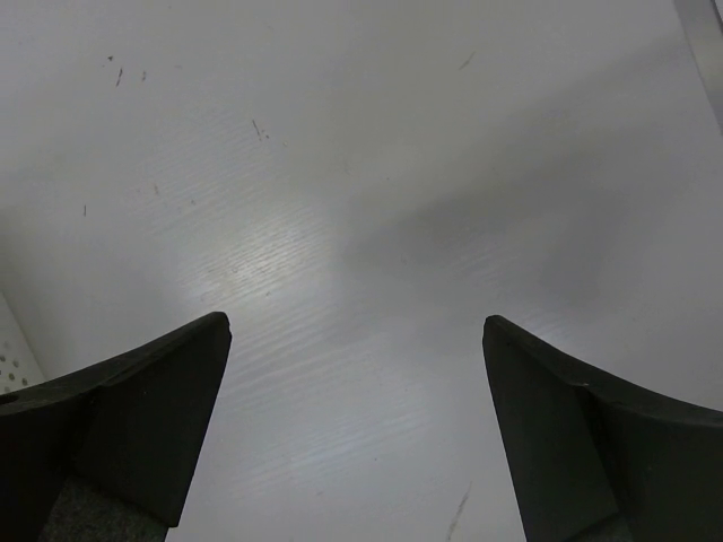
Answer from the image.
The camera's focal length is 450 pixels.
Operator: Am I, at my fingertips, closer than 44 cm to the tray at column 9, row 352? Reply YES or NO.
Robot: YES.
